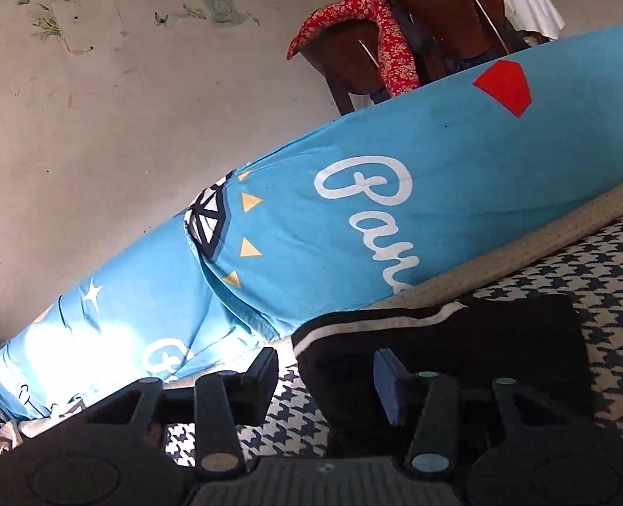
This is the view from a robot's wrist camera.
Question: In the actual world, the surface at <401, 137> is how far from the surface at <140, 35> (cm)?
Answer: Close to 112.3 cm.

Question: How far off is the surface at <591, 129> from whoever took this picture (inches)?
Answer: I'd say 10.4 in.

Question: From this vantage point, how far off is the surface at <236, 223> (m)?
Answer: The surface at <236, 223> sits about 0.348 m away.

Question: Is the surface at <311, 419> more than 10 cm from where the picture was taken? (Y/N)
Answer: Y

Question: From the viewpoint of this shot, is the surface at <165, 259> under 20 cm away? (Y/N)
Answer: N

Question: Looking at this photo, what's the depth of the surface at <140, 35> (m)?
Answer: Looks like 0.951 m.

